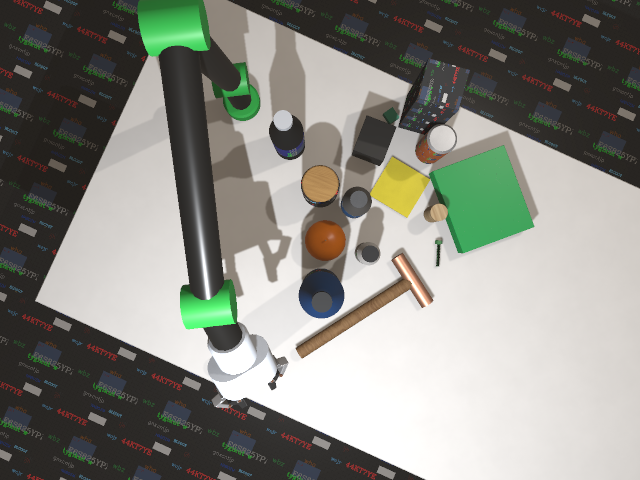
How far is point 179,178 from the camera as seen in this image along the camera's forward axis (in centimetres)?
62.5

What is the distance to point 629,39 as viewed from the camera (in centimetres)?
194.5

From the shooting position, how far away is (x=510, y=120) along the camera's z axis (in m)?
1.942

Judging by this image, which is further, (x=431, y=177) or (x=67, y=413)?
(x=67, y=413)

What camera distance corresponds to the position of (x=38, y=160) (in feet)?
6.354

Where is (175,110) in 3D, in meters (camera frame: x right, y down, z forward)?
(-0.146, -0.131, 0.594)

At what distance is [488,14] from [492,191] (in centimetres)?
108.3

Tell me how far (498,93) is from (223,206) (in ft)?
3.886

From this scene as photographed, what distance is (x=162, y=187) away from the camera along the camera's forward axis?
1.156m

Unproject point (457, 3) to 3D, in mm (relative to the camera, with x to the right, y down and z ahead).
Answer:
(456, -784, 1945)

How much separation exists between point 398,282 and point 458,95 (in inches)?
14.94

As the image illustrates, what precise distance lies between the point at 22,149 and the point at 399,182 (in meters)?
1.395

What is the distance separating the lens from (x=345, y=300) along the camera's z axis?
1.155m

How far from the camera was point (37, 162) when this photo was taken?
76.25 inches

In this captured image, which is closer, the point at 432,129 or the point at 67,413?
the point at 432,129

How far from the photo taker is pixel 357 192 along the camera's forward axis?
101.7cm

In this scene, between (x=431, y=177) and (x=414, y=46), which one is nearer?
(x=431, y=177)
